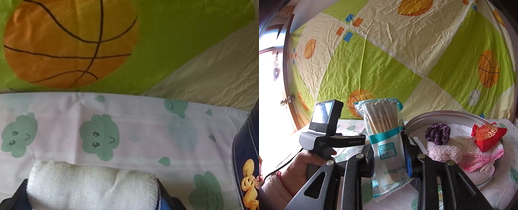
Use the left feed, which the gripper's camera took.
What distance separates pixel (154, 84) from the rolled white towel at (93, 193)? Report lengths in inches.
8
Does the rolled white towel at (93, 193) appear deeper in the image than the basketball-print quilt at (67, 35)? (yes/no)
No
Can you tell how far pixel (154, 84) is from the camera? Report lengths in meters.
0.26
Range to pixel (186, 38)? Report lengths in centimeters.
20
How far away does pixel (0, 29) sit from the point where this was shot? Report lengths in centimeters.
13
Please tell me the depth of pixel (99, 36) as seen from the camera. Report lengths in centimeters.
18
